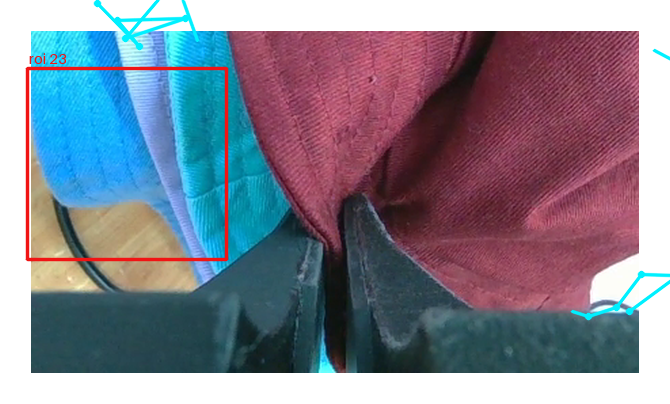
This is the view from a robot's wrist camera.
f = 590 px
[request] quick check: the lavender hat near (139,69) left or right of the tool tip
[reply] left
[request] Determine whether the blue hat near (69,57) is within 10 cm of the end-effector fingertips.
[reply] yes
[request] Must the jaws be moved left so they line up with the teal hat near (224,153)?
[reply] yes
